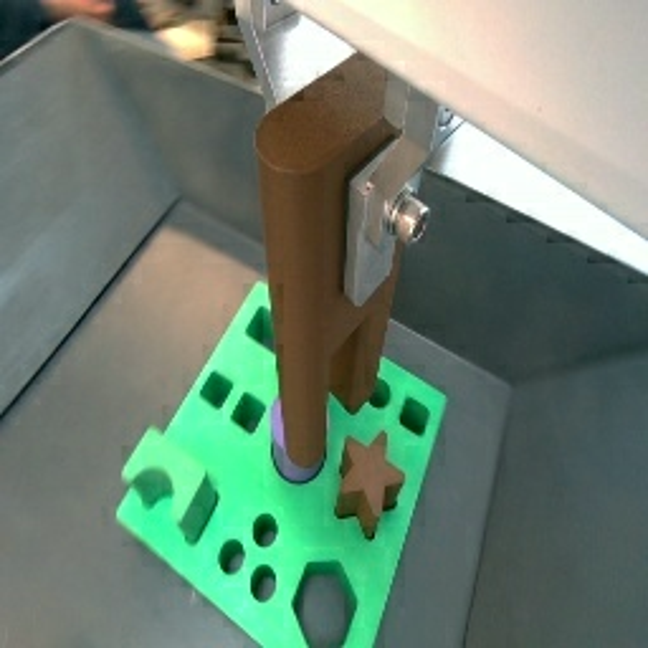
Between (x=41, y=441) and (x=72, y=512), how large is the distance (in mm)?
75

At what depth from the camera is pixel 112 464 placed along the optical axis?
1.349ft

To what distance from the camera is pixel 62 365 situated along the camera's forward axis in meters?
0.459

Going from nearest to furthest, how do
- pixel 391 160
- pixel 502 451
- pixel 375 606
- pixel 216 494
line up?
pixel 391 160 < pixel 375 606 < pixel 216 494 < pixel 502 451

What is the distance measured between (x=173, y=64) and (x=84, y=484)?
371 millimetres

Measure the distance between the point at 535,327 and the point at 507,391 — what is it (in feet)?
0.231

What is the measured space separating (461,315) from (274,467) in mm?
251

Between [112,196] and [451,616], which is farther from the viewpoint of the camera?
[112,196]

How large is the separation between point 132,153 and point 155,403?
27.4cm

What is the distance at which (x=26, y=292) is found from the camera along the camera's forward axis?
448 mm

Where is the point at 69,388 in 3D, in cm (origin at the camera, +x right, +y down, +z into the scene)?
(-28.1, 5.5, 44.6)

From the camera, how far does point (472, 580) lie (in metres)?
0.374

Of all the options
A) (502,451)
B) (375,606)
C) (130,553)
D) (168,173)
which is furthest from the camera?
(168,173)

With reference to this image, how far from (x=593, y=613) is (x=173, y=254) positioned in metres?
0.527

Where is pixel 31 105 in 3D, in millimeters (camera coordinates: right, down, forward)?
(-343, -198, 471)

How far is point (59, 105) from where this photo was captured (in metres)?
0.489

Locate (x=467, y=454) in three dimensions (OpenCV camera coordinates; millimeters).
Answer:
(164, 107, 429)

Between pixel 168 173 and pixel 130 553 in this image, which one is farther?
pixel 168 173

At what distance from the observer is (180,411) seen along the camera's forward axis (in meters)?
0.386

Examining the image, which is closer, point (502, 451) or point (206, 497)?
point (206, 497)

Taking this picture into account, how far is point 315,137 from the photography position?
0.111 meters

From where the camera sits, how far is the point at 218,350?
0.417 metres

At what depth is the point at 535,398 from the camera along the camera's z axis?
0.433 m
